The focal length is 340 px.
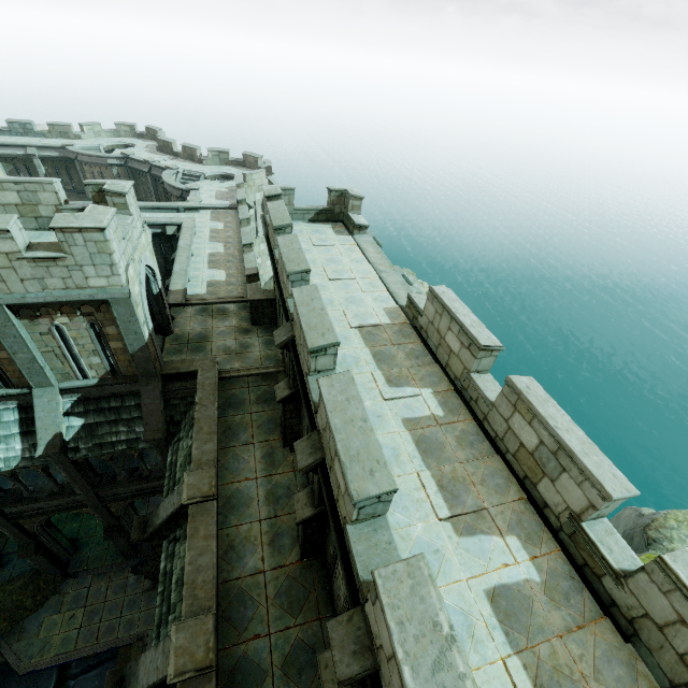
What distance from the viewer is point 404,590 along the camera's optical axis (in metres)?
3.67

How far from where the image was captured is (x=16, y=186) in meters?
10.8

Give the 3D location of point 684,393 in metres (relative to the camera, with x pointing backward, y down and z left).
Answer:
(-50.72, 7.37, -50.16)

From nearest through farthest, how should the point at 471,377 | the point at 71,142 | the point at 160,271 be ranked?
1. the point at 471,377
2. the point at 160,271
3. the point at 71,142

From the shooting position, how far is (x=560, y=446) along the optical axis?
5406mm

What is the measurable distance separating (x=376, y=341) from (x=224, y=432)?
655 cm

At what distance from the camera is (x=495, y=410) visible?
6.78 metres

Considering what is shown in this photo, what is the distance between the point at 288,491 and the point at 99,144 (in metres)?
45.9

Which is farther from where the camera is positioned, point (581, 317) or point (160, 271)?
point (581, 317)

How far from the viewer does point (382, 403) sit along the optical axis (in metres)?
7.39

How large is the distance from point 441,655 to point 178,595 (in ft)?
27.6

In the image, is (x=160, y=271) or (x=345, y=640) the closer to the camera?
(x=345, y=640)

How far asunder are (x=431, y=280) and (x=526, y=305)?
61.8 ft

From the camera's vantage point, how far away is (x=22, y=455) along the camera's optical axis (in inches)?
472

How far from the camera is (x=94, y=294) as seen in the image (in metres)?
10.1

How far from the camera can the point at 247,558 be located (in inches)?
356

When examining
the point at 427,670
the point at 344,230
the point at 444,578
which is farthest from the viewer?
the point at 344,230

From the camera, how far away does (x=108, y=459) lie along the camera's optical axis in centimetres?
1332

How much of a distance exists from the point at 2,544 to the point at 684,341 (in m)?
93.7

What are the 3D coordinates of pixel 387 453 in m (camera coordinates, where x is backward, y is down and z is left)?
(-6.46, 2.05, -0.82)

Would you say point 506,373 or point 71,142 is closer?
point 71,142

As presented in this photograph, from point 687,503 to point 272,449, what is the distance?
5655cm

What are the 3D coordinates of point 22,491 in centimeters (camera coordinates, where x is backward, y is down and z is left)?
(-1353, 581, 1266)
